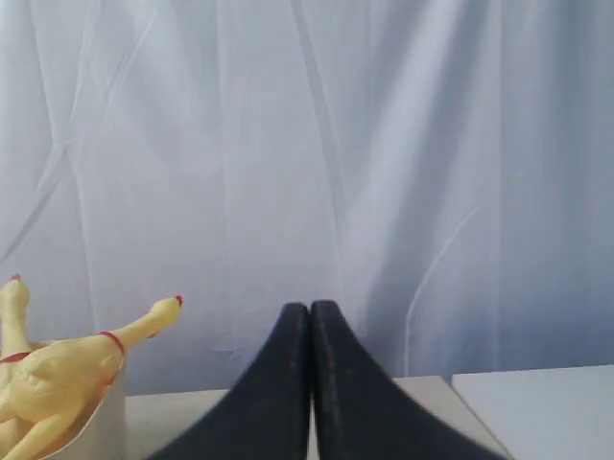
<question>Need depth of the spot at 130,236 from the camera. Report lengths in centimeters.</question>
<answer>84.9</answer>
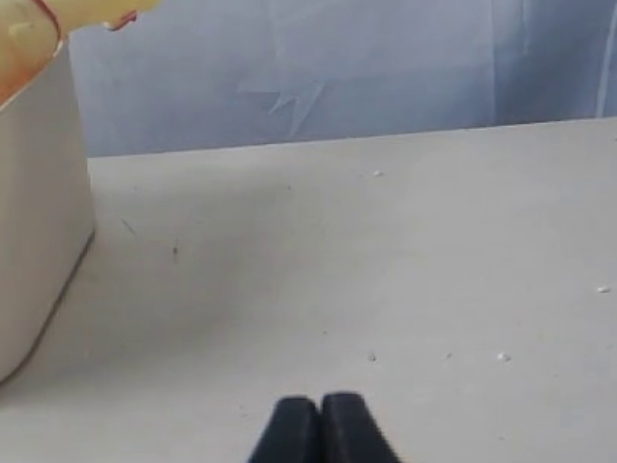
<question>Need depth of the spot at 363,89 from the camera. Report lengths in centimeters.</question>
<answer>79.4</answer>
